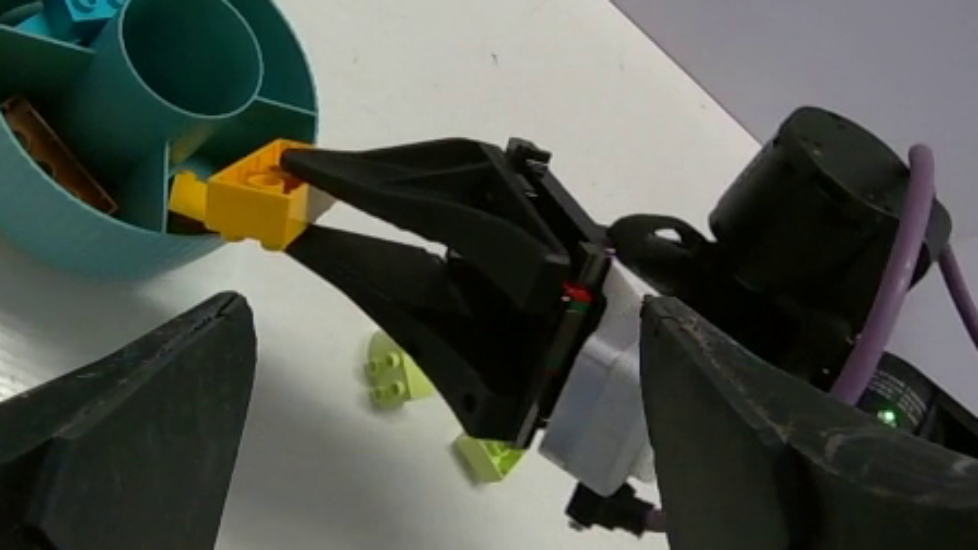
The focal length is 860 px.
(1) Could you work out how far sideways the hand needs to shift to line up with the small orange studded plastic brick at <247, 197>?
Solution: 3.0 in left, more or less.
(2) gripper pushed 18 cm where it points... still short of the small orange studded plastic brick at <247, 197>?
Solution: No
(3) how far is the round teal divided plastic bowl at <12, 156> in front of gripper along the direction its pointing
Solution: Close to 5.3 in.
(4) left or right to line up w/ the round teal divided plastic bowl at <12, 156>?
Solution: Left, that's it.
